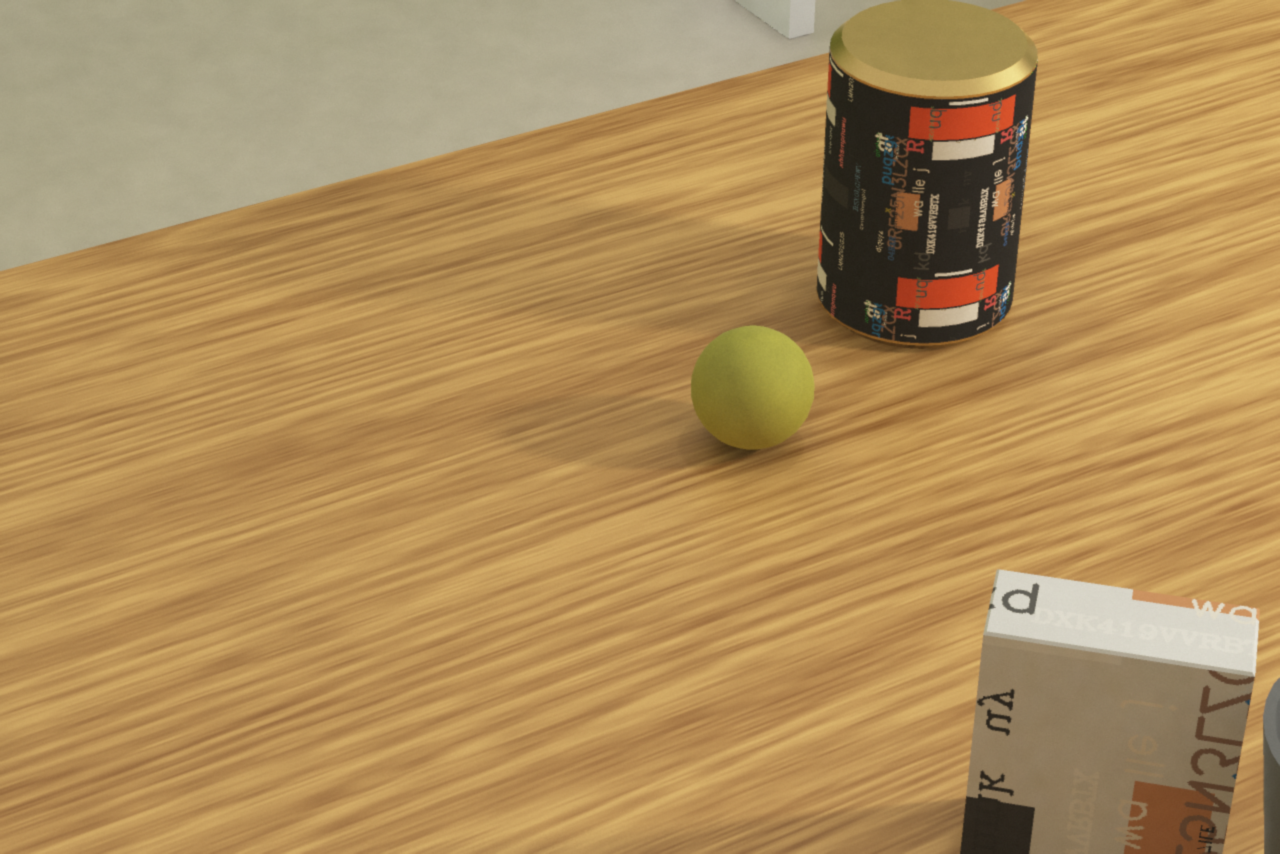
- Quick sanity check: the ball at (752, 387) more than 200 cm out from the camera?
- No
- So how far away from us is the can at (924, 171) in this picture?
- 91.3 cm
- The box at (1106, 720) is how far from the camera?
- 69.5 cm
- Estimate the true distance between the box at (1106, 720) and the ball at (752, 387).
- 22.2 cm
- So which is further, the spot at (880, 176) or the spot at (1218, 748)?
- The spot at (880, 176)
